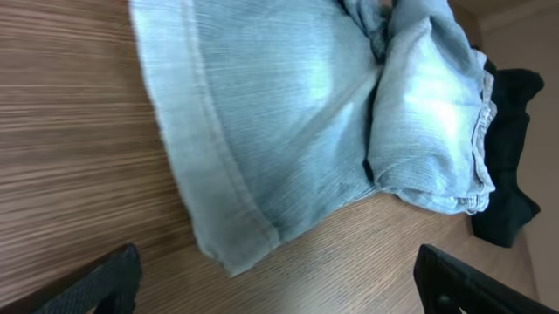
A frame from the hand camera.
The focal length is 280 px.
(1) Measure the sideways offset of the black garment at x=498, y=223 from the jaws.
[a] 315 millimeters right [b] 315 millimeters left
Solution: a
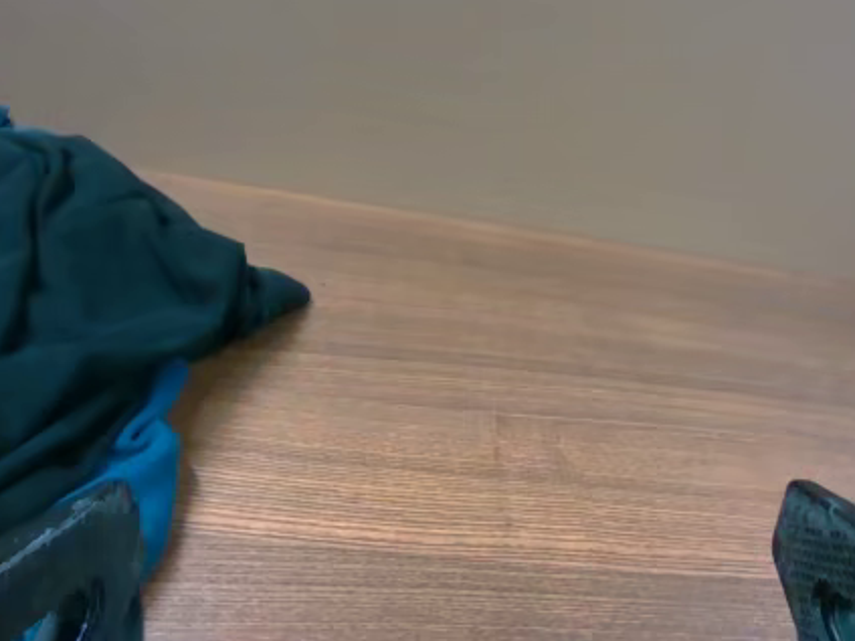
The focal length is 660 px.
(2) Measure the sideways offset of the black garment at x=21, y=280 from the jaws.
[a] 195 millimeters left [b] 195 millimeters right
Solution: a
